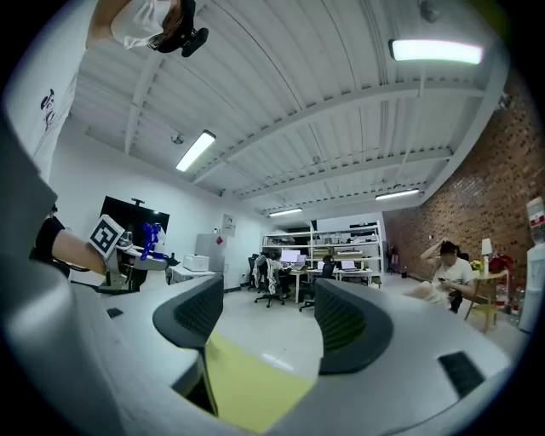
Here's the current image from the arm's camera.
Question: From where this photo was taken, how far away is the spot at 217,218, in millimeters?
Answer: 3535 millimeters

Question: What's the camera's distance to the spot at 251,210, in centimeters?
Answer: 464.3 centimeters

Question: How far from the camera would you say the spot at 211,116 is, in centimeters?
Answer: 154.1 centimeters

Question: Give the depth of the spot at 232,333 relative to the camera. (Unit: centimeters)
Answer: 138.2 centimeters

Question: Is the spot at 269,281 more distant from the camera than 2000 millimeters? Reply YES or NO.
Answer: YES

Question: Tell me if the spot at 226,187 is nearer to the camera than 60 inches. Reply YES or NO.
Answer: NO

